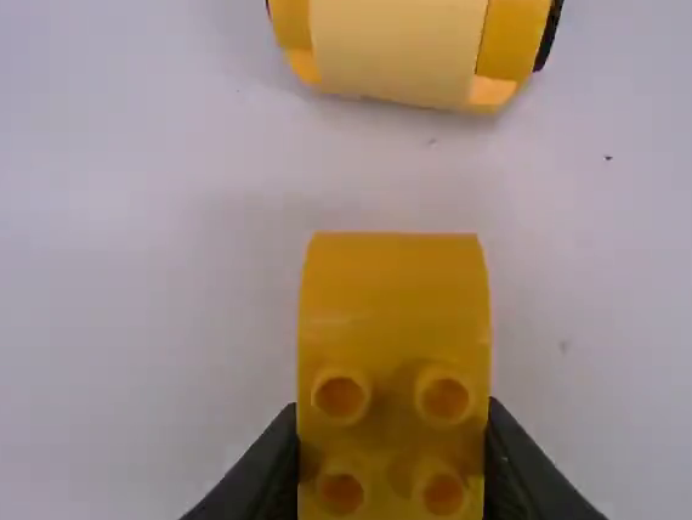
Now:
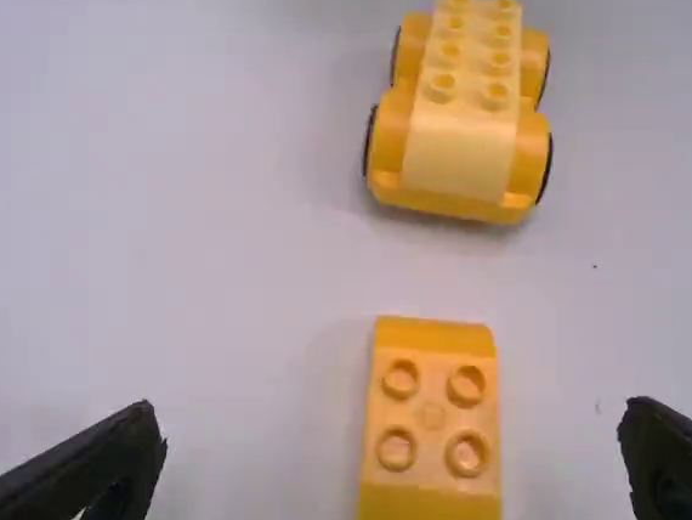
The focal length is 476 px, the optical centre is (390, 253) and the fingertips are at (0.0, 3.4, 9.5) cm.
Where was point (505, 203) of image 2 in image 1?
[478, 98]
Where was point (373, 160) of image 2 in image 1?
[275, 30]
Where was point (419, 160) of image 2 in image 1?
[333, 38]
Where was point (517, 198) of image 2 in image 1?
[497, 87]
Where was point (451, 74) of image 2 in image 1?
out of view
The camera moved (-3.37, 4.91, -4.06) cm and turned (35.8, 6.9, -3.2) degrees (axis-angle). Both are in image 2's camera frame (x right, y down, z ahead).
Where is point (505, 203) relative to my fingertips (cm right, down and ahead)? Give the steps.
In image 1: (478, 98)
Lens distortion: small
Corrected for the turn = (478, 98) rotated by (-35.8, -6.9, 3.2) degrees = (418, 409)
Disparity in y = 409 − 203 = 206 px
Pixels from centre = 409 − 253 = 156 px
Depth = (focal length × move down − pixels from centre × move ahead) / disparity = (476 × 4.91 − 156 × (-4.06)) / 206 = (2337.16 − (-633.36)) / 206 = 2970.52 / 206 = 14.4 cm
Right of the camera = (x − centre x) × depth / focal length = (505 − 390) × 14.4 / 476 = 3.5 cm
Down from the camera = (y − centre y) × depth / focal length = (203 − 253) × 14.4 / 476 = -1.5 cm
From the fingertips = (right, down, depth) − fingertips = (3.5, -1.5, 14.4) − (0.0, 3.4, 9.5) = (3.5, -4.9, 4.9) cm
Between the fingers? no
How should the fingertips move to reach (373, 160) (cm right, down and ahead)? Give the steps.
In image 1: (275, 30)
Lens distortion: small
Corrected for the turn = (275, 30) rotated by (-35.8, -6.9, 3.2) degrees = (227, 334)
Disparity in y = 334 − 160 = 174 px
Pixels from centre = 334 − 253 = 81 px
Depth = (focal length × move down − pixels from centre × move ahead) / disparity = (476 × 4.91 − 81 × (-4.06)) / 174 = (2337.16 − (-328.86)) / 174 = 2666.02 / 174 = 15.3 cm
Right of the camera = (x − centre x) × depth / focal length = (373 − 390) × 15.3 / 476 = -0.5 cm
Down from the camera = (y − centre y) × depth / focal length = (160 − 253) × 15.3 / 476 = -3.0 cm
From the fingertips = (right, down, depth) − fingertips = (-0.5, -3.0, 15.3) − (0.0, 3.4, 9.5) = (-0.5, -6.4, 5.8) cm
Between the fingers? no
